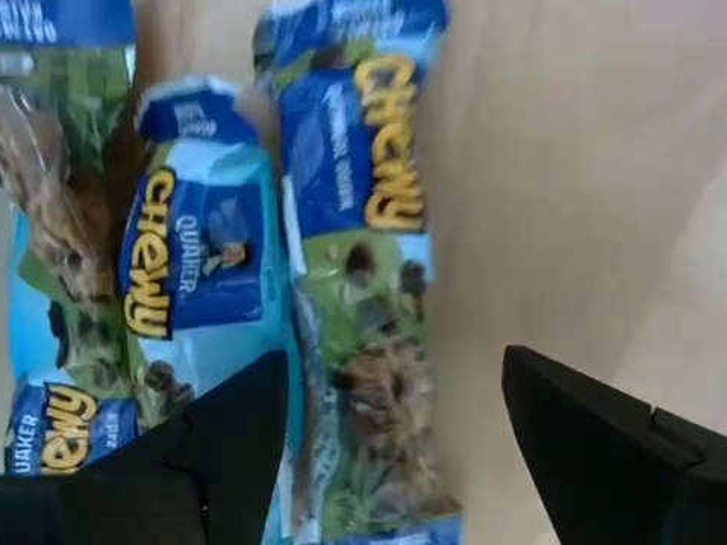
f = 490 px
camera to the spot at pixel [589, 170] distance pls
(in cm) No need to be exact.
10
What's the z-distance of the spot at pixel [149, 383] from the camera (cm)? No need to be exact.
9
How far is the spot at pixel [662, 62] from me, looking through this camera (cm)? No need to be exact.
9
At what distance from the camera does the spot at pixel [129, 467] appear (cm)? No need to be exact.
6
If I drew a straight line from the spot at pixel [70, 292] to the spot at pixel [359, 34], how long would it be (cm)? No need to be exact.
7
